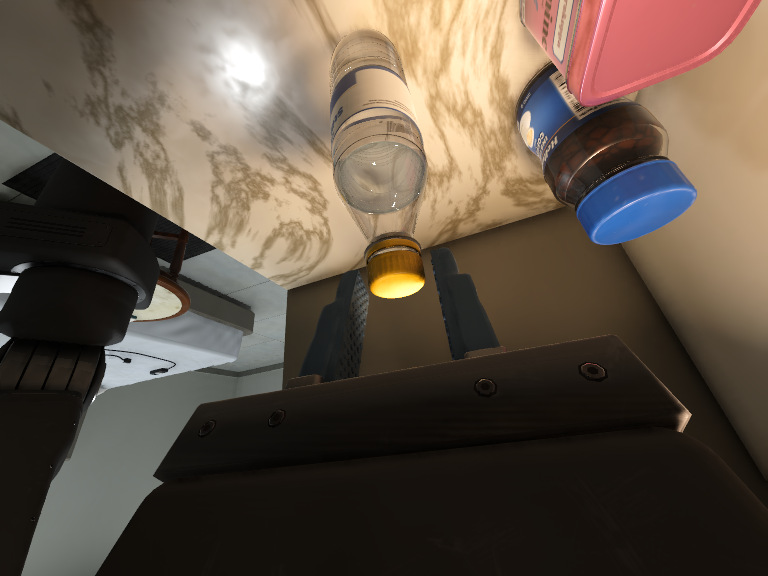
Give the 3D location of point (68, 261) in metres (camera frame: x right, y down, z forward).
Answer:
(-0.507, -0.043, 0.444)

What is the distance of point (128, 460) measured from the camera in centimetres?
308.1

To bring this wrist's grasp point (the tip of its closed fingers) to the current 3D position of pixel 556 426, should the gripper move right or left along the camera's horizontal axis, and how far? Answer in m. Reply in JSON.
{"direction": "right", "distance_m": 0.023}

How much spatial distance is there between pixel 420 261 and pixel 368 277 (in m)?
0.029

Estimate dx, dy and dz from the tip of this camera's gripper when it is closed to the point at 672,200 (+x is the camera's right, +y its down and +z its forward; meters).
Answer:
(0.192, -0.053, 0.037)

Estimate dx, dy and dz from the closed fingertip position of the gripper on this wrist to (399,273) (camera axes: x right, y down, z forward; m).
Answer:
(0.000, 0.000, -0.019)

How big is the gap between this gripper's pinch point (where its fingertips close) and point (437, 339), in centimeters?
30.3

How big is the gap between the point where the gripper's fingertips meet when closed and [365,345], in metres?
0.339

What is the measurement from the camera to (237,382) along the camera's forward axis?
15.329 feet

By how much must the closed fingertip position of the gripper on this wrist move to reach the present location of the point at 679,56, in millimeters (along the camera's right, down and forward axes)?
(161, -125, 4)

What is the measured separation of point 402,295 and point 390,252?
0.030 meters

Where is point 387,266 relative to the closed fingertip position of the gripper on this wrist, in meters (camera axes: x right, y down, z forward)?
(-0.006, -0.003, -0.018)

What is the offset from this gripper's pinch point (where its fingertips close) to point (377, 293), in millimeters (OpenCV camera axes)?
(-11, 11, -2)

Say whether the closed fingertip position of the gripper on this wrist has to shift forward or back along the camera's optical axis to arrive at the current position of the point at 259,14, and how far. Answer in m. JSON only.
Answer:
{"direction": "forward", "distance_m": 0.052}

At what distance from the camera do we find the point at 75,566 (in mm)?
2538

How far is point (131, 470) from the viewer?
3083mm

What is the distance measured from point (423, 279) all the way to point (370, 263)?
0.095 ft

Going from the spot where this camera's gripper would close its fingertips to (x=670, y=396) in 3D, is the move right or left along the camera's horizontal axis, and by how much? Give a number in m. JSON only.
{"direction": "right", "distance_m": 0.041}

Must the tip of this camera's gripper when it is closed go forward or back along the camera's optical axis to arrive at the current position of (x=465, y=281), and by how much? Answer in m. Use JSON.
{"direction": "back", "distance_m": 0.042}

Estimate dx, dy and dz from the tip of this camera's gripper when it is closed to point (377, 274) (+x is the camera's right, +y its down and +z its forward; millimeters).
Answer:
(-11, 1, -16)
